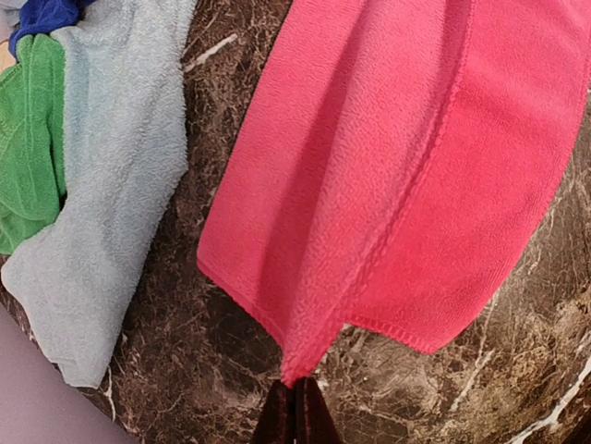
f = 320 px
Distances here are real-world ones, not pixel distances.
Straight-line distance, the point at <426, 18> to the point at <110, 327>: 28.5 cm.
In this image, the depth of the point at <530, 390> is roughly 13.6 cm.
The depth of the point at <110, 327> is 20.2 cm.
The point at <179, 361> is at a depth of 20.9 cm.
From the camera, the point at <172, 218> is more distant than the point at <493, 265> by 6.0 cm.
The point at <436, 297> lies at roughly 14.7 cm from the camera.
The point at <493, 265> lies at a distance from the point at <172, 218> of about 19.0 cm.
